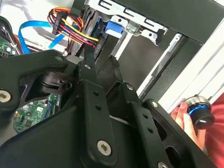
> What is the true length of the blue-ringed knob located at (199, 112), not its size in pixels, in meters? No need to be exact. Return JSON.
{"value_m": 0.08}
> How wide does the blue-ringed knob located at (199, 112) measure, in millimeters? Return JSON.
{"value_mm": 54}
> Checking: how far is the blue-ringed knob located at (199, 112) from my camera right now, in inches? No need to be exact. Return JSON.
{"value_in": 16}
